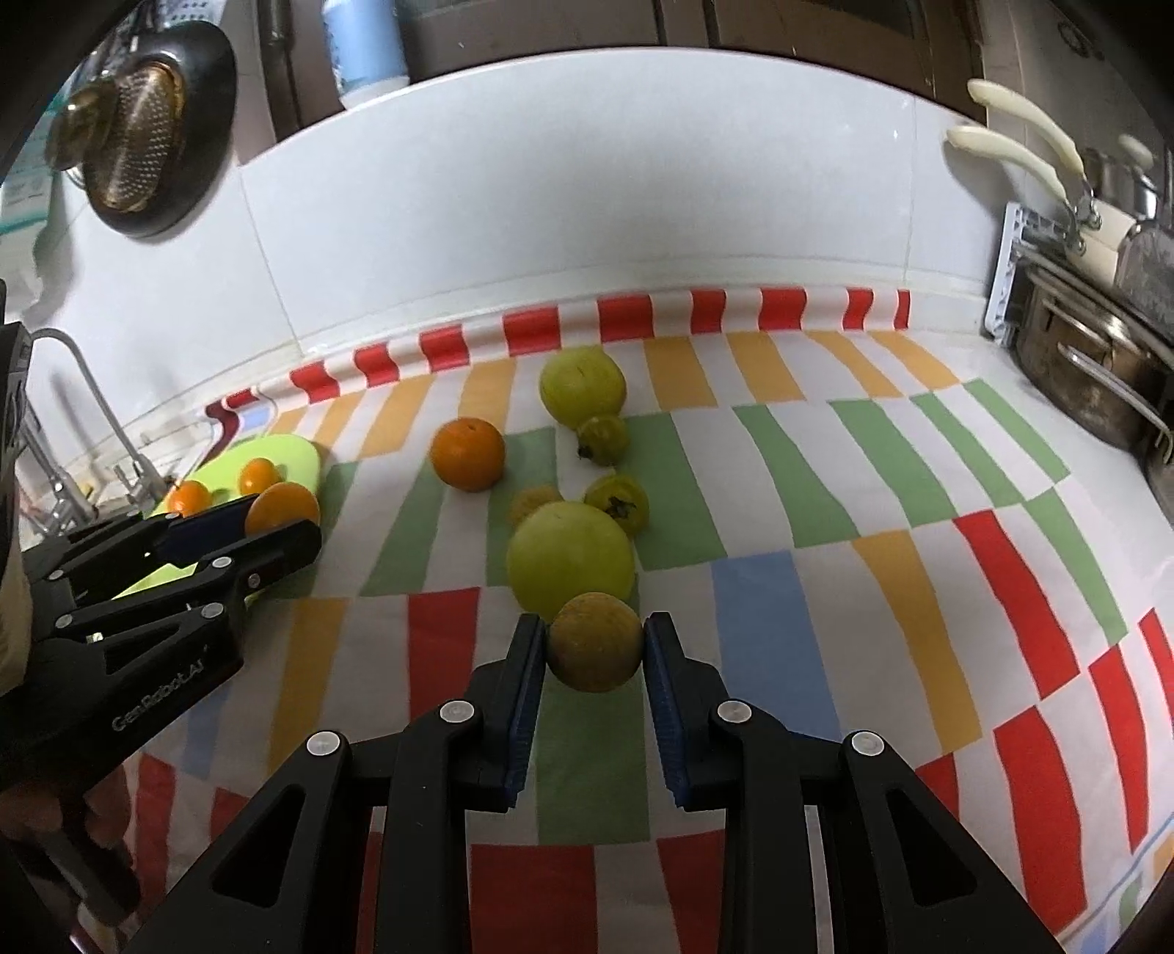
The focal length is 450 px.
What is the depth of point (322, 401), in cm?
36.3
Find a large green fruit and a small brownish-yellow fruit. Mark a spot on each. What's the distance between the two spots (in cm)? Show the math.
Large green fruit: at (571, 558), depth ≈ 15.6 cm
Small brownish-yellow fruit: at (595, 641), depth ≈ 10.8 cm
Gap across the image ≈ 1.7 cm
Depth gap = 15.6 - 10.8 = 4.8 cm
Total distance = √(gap across the image² + depth gap²) = √(1.7² + 4.8²) = 5.1 cm
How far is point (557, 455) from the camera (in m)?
0.258
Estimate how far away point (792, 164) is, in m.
0.263
